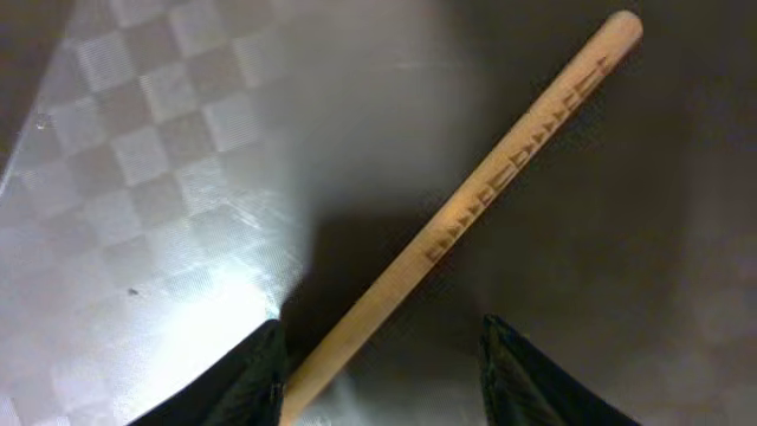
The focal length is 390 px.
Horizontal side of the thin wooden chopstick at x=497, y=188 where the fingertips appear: left
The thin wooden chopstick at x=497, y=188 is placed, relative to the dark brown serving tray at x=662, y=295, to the left in this shot.
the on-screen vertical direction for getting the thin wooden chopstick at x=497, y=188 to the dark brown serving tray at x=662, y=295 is down
